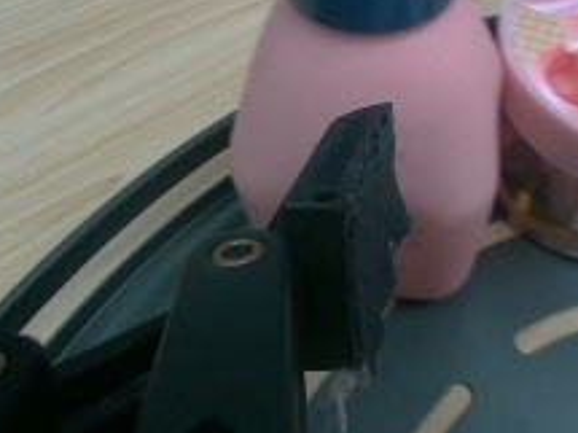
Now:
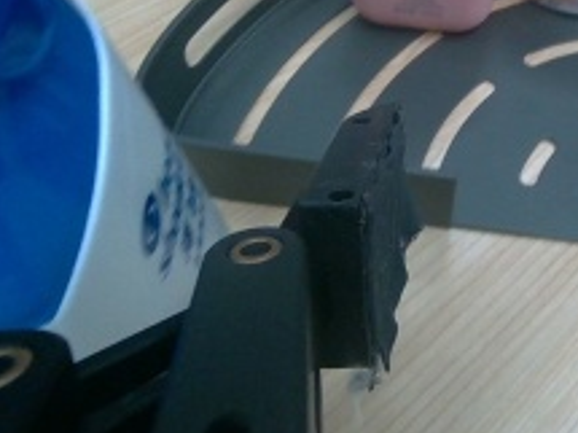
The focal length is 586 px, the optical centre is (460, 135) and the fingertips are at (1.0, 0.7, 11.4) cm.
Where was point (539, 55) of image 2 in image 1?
[535, 333]
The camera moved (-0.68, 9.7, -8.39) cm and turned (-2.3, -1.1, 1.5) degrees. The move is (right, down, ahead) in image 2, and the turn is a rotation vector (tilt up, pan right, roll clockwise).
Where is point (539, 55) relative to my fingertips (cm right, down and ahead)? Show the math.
Same point in image 1: (535, 333)
Lens distortion: small
Without the rotation = (535, 333) rotated by (2.3, 1.1, -1.5) degrees = (550, 305)
Parallax in y = 305 − 55 = 250 px
Pixels from centre = 305 − 135 = 170 px
Depth = (focal length × move down − pixels from centre × move ahead) / parallax = (586 × 9.7 − 170 × (-8.39)) / 250 = (5684.2 − (-1426.3)) / 250 = 7110.5 / 250 = 28.4 cm
Right of the camera = (x − centre x) × depth / focal length = (539 − 460) × 28.4 / 586 = 3.8 cm
Down from the camera = (y − centre y) × depth / focal length = (55 − 135) × 28.4 / 586 = -3.9 cm
From the fingertips = (right, down, depth) − fingertips = (3.8, -3.9, 28.4) − (1.0, 0.7, 11.4) = (2.8, -4.6, 17.0) cm
Would the fingertips close on that exact spot? no
